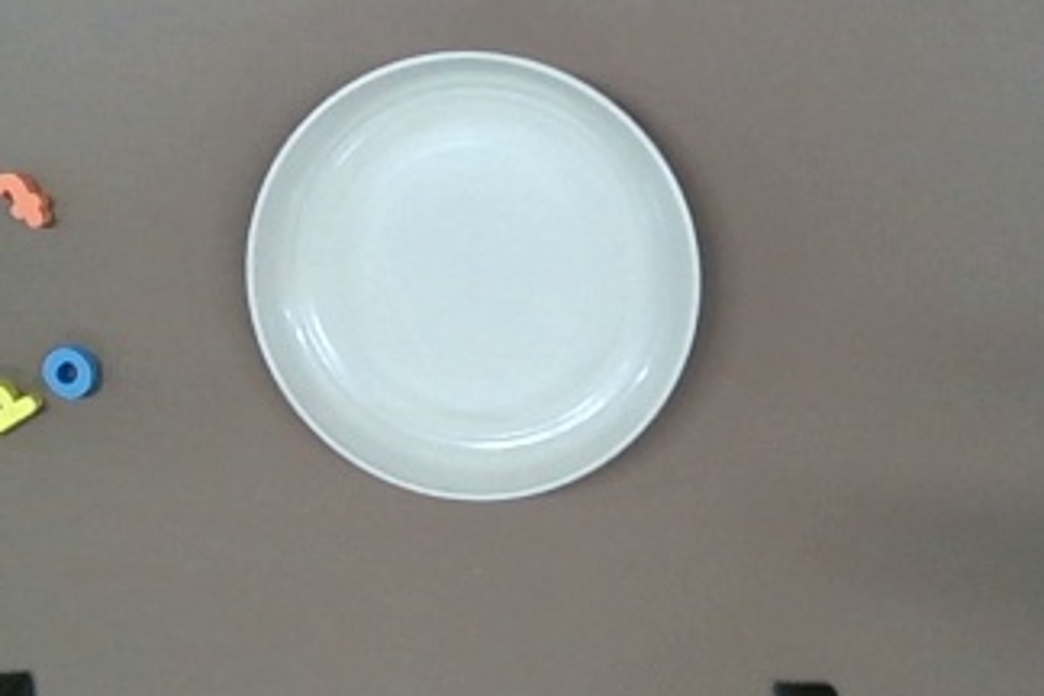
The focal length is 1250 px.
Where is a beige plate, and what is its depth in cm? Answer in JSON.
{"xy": [475, 275], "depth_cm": 56.2}
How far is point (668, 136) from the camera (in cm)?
54.0
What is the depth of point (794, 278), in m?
0.543
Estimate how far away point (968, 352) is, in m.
0.537
